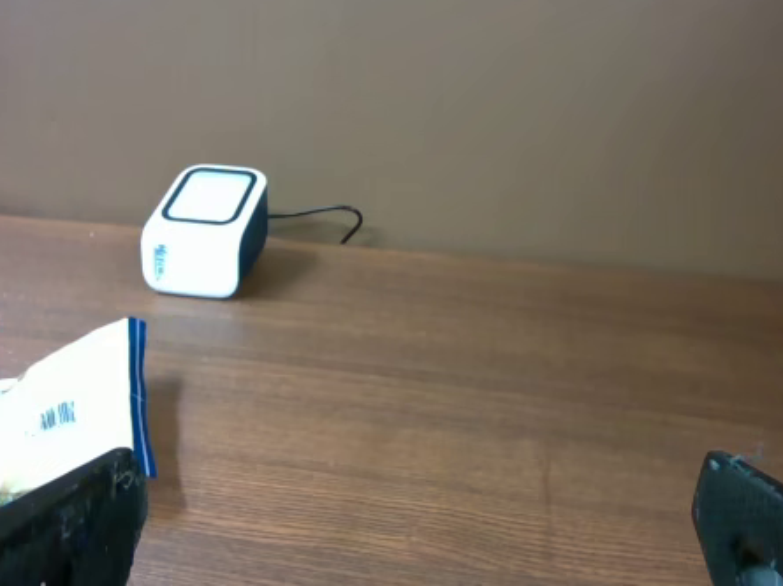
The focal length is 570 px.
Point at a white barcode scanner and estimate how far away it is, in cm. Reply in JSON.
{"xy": [208, 222], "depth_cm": 50.2}
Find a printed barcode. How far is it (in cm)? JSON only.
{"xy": [60, 416], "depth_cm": 30.2}
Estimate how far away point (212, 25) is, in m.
0.561
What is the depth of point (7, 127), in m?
0.627
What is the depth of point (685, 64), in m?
0.536
